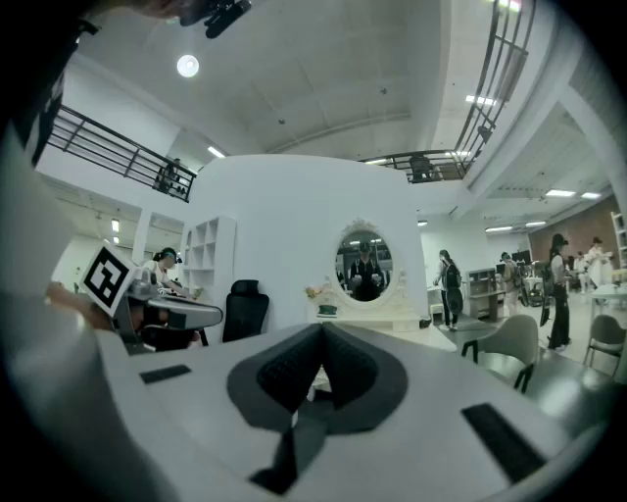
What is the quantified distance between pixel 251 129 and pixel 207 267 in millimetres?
5645

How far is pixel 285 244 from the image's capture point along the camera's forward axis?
4.786ft

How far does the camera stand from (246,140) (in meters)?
4.684

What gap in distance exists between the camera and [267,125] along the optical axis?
429.7 centimetres

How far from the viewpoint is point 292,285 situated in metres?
1.345

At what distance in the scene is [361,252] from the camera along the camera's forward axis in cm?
120.1

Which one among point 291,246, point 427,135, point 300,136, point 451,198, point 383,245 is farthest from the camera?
point 300,136

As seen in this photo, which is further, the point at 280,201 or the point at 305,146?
the point at 305,146

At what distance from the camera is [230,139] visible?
413.9 centimetres

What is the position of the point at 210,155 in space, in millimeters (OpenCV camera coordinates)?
(-3714, -3311, 3986)

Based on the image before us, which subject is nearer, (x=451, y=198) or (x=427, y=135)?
(x=451, y=198)

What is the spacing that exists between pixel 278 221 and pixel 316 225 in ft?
1.532

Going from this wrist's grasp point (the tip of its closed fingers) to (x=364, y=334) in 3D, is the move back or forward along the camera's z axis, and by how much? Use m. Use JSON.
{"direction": "back", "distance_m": 0.024}

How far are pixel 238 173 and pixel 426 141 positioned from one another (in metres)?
5.649

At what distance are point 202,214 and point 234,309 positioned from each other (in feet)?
6.836

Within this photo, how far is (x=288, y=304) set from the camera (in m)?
1.328

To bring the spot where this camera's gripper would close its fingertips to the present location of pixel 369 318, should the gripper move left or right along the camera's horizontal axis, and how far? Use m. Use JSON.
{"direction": "right", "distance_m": 0.388}

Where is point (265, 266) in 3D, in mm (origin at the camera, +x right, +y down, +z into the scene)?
(-548, 170, 1519)

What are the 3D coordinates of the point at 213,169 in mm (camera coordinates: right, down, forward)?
(-2309, -1810, 2666)

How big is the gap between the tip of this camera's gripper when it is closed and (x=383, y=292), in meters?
1.104

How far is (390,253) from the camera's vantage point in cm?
109.2

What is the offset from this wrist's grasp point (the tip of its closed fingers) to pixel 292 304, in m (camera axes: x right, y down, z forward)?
(-0.216, 0.448, 1.204)

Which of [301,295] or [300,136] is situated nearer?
[301,295]

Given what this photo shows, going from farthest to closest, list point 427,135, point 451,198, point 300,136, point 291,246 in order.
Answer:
1. point 300,136
2. point 427,135
3. point 451,198
4. point 291,246

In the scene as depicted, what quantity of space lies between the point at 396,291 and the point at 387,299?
8.7 cm

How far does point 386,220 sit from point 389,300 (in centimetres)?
63.1

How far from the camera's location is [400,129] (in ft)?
12.427
